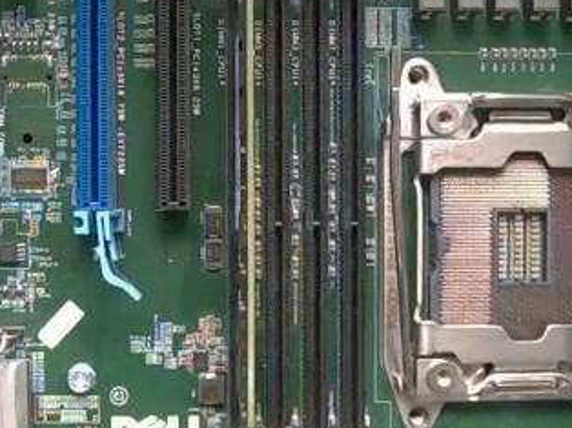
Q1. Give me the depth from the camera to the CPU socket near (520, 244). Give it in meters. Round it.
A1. 0.20 m

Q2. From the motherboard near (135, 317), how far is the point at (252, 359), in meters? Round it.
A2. 0.03 m

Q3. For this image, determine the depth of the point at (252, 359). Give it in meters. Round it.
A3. 0.19 m

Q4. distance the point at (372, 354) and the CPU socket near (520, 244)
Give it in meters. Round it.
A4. 0.05 m

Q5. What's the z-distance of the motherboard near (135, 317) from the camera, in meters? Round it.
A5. 0.19 m

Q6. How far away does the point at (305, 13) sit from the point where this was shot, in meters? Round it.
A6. 0.20 m

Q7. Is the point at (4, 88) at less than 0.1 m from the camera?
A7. no

